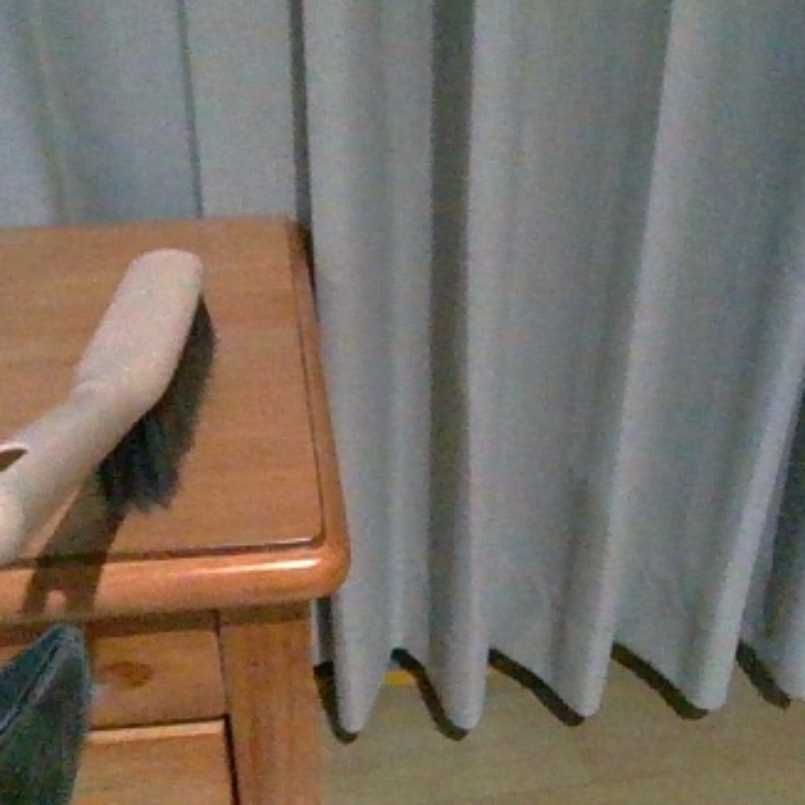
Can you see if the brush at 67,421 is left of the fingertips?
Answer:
Yes
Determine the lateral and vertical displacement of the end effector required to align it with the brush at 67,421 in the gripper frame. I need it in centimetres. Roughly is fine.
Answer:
Left 12 centimetres and down 8 centimetres
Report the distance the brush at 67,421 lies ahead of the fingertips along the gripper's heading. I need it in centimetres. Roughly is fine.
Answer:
20 centimetres
